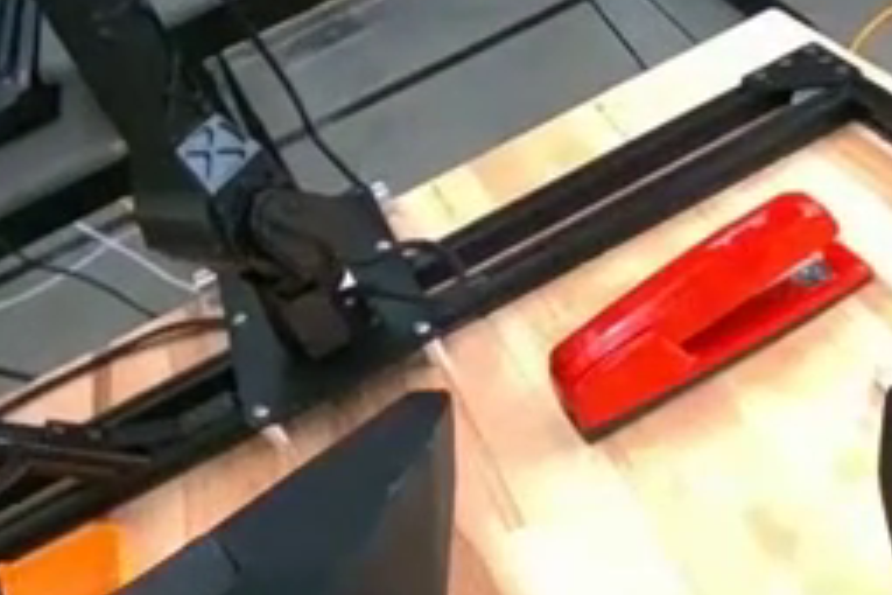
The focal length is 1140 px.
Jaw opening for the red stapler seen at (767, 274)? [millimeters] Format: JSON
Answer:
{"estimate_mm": 58}
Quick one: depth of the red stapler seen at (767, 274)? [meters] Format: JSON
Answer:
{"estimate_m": 0.587}
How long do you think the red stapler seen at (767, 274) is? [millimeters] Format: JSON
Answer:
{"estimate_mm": 167}
